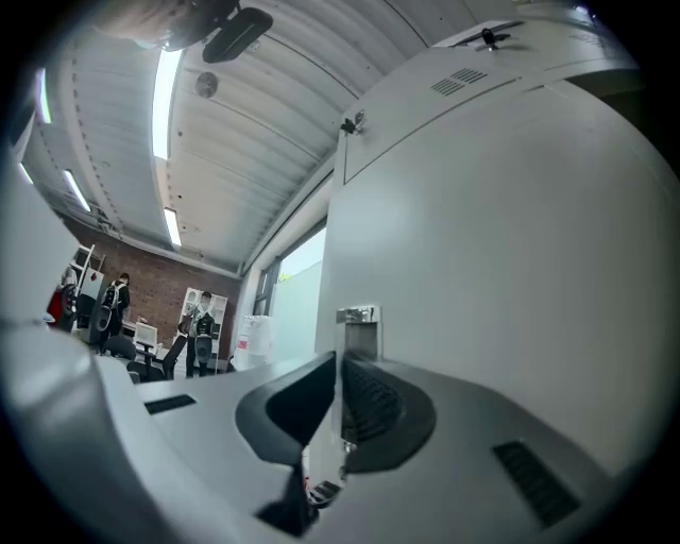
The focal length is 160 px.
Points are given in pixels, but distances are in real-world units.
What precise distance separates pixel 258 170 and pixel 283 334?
81.51 inches

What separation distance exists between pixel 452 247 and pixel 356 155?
218 millimetres

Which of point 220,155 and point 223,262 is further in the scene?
point 223,262

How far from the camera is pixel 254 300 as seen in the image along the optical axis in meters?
3.25

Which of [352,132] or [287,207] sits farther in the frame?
[287,207]

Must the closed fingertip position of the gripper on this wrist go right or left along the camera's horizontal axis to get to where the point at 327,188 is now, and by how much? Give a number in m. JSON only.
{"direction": "left", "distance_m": 0.134}

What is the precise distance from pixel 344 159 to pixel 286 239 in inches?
94.57

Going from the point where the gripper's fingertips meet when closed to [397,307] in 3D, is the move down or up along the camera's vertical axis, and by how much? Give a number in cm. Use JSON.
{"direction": "up", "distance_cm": 3.0}

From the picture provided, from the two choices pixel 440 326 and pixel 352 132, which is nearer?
pixel 440 326

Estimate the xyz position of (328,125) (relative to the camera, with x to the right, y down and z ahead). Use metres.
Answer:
(-0.118, -1.387, 1.209)

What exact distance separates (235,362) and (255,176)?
2.02m

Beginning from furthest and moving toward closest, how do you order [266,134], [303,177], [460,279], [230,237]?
[230,237]
[303,177]
[266,134]
[460,279]

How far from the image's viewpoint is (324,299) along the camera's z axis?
0.16m

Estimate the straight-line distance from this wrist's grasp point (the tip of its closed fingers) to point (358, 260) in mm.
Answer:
76

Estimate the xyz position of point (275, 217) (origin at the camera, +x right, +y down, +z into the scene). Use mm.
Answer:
(-1031, -858, 2346)

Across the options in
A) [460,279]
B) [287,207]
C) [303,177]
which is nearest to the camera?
[460,279]

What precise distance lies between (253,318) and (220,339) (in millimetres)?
3285

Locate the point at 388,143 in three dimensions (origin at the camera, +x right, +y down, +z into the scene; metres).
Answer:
(0.058, -0.159, 0.164)

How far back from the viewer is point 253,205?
2.13 metres

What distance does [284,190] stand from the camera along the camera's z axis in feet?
6.32

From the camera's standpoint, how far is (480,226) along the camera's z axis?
72mm

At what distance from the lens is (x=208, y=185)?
168.7 cm

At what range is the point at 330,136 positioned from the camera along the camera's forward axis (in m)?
1.31

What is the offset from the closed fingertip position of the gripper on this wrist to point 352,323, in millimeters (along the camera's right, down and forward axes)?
(15, -14, 10)

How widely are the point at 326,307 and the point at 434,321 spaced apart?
101mm

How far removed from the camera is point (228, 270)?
368.3 centimetres

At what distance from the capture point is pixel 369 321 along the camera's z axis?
114 mm
